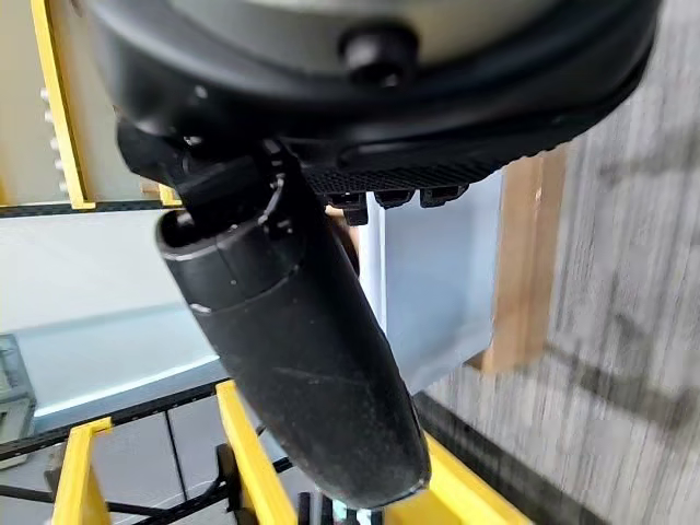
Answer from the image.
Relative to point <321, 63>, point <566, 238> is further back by 0.607 metres.
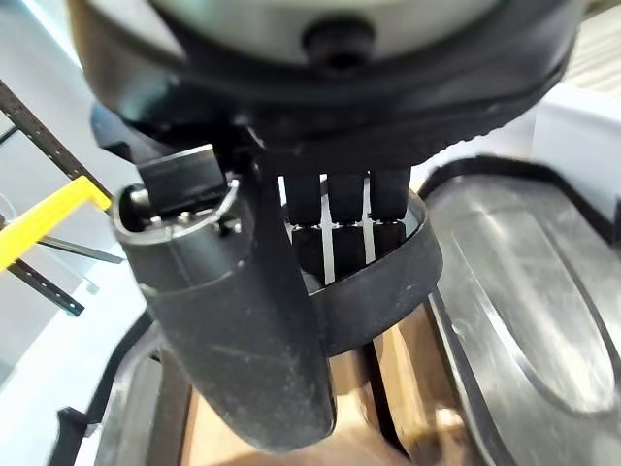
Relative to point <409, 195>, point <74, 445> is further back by 0.169 metres.
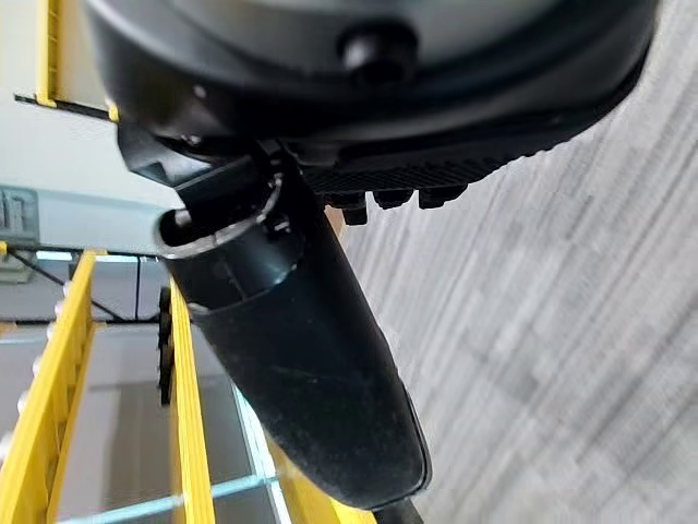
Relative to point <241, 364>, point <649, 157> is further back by 0.480 metres.
